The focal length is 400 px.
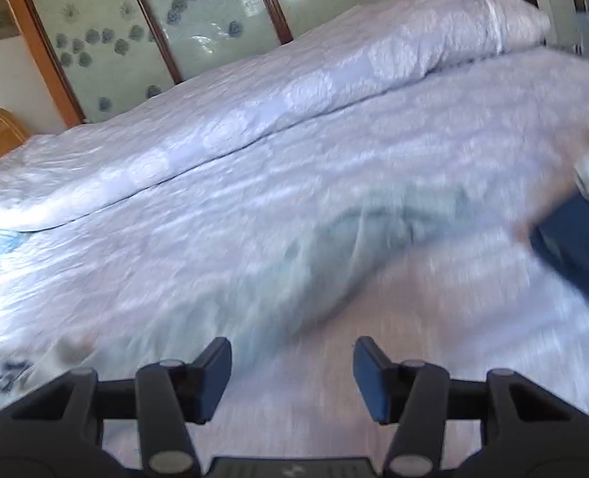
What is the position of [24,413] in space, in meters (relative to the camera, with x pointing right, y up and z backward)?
(-0.055, -0.036, -0.064)

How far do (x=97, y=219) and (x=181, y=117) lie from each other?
345 mm

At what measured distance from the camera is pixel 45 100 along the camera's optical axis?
6.568 feet

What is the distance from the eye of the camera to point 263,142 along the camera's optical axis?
2.689 ft

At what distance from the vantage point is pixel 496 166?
43.5 centimetres

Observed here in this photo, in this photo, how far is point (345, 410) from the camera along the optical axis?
25.6cm

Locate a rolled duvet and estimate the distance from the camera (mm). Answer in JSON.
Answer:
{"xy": [244, 118], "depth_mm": 828}

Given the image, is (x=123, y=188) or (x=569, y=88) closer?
(x=569, y=88)

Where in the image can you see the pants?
[327,255]

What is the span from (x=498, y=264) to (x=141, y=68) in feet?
7.471

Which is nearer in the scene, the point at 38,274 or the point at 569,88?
the point at 569,88

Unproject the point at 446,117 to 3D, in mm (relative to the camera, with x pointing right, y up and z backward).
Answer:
(245, 197, -603)

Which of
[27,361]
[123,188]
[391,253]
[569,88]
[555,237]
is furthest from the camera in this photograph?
[123,188]

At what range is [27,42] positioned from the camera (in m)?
1.860

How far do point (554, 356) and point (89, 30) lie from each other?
2.533 m

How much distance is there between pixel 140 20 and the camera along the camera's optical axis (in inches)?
75.49

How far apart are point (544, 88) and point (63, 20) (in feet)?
8.011

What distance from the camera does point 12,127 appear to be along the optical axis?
158.5 centimetres

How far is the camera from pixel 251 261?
0.462 meters
